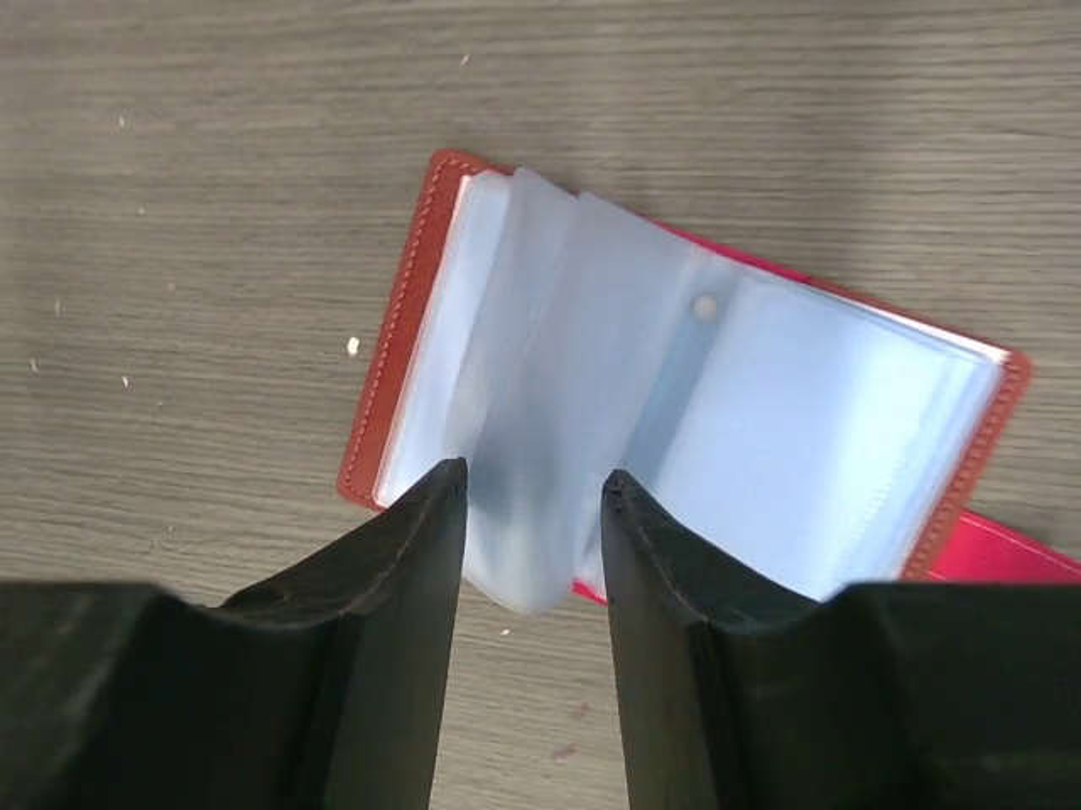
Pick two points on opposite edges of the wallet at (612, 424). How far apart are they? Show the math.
Actual size ≈ 16.7 cm
Endpoints: (381, 338), (973, 558)
Size in the image = √((973 - 381)² + (558 - 338)²) = 632 px
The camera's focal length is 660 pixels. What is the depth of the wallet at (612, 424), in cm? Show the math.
Depth = focal length × actual size / size in the image = 660 × 16.7 / 632 = 17.4 cm
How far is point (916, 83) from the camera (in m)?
0.153
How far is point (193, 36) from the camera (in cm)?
18.5
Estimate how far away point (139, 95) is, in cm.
19.1
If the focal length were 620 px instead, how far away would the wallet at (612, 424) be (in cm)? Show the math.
Depth = focal length × actual size / size in the image = 620 × 16.7 / 632 = 16.4 cm
